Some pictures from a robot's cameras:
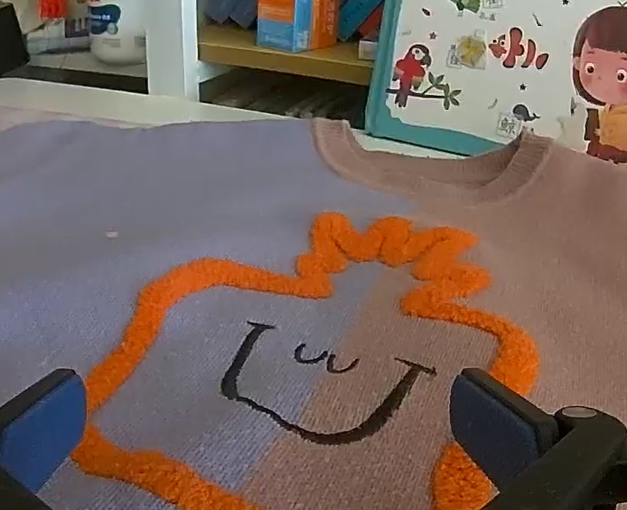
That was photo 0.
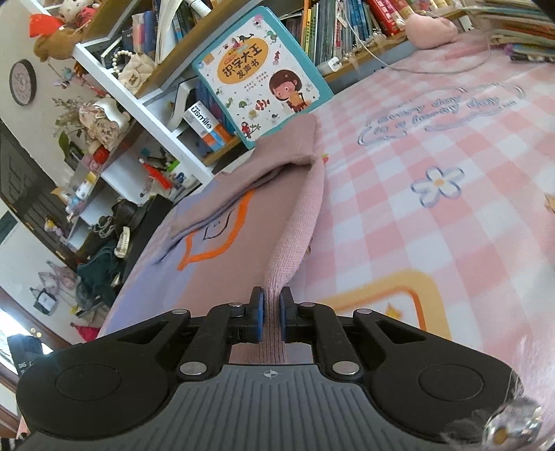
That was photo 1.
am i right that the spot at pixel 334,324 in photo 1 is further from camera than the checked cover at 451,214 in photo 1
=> no
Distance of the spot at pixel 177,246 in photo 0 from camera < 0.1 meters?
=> no
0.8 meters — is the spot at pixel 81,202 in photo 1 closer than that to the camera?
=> no
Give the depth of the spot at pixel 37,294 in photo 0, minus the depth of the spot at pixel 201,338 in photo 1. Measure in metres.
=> 0.156 meters
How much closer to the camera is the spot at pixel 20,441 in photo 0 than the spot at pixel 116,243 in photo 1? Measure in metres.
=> 0.731 meters
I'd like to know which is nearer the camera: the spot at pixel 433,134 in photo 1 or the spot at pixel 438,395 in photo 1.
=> the spot at pixel 438,395 in photo 1
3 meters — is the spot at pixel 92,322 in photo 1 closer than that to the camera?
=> yes
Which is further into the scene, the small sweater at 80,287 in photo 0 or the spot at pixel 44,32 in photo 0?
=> the spot at pixel 44,32 in photo 0
